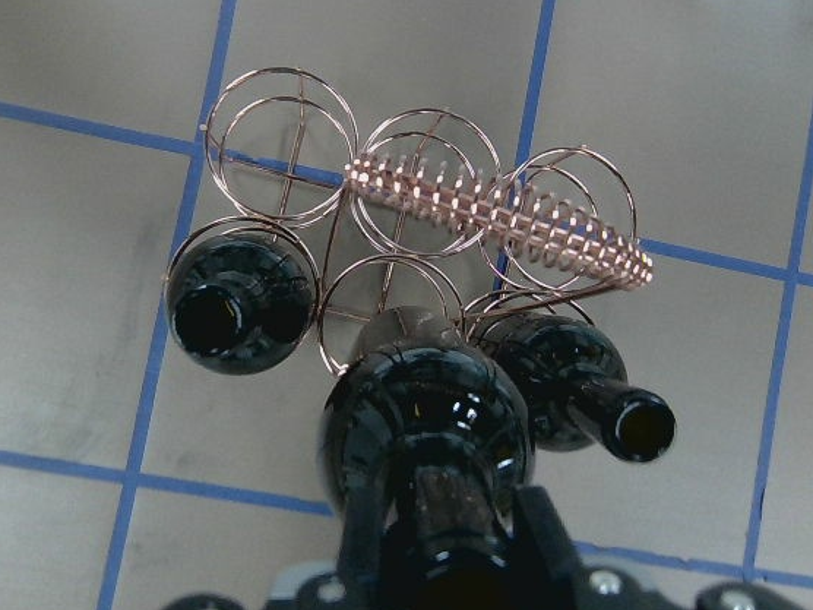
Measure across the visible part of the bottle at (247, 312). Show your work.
True size ≈ 6.9 cm
Endpoints: (187, 253), (289, 354)
Apparent size = √((289 − 187)² + (354 − 253)²) = 144 px
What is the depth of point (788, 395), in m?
0.535
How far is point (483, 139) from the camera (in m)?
0.507
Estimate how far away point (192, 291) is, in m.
0.240
